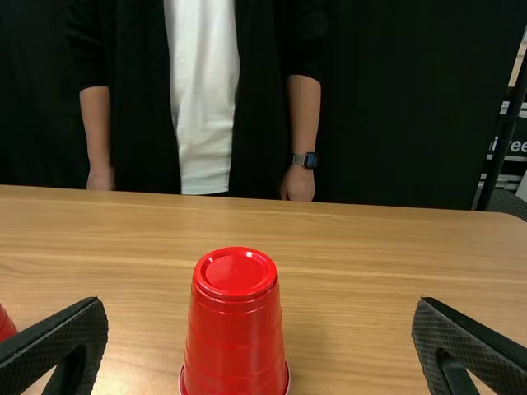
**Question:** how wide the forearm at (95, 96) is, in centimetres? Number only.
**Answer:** 4.9

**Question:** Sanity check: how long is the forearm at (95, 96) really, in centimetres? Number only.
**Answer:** 17.0

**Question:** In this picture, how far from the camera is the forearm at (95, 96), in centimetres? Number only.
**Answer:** 66.6

